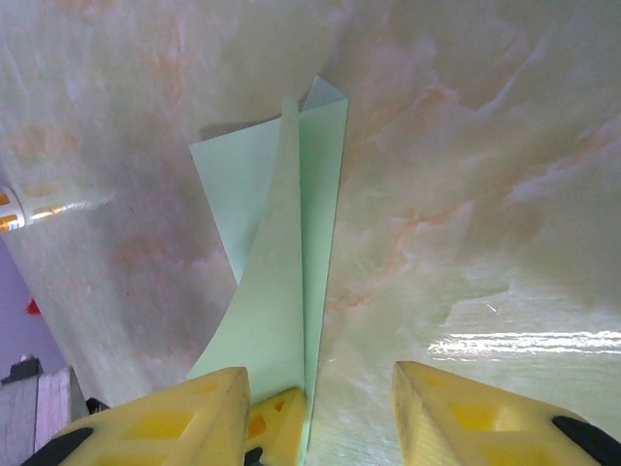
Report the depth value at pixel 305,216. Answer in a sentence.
The camera sees pixel 305,216 at a depth of 15.2 cm.
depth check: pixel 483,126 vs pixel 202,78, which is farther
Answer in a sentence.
Comparing pixel 202,78 and pixel 483,126, the more distant object is pixel 202,78.
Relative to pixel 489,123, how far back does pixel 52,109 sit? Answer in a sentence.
Along the optical axis, pixel 52,109 is offset behind pixel 489,123 by 18.1 cm.
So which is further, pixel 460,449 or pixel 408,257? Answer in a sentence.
Depth comparison of pixel 460,449 and pixel 408,257: the farther is pixel 408,257.
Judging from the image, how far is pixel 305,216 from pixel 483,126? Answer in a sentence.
A string stretched from pixel 305,216 to pixel 483,126 would measure 7.4 cm.
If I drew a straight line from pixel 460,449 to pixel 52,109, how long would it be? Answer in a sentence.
The segment joining pixel 460,449 and pixel 52,109 has a length of 33.6 cm.
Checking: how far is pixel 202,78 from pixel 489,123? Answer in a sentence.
The Euclidean distance from pixel 202,78 to pixel 489,123 measures 12.1 cm.
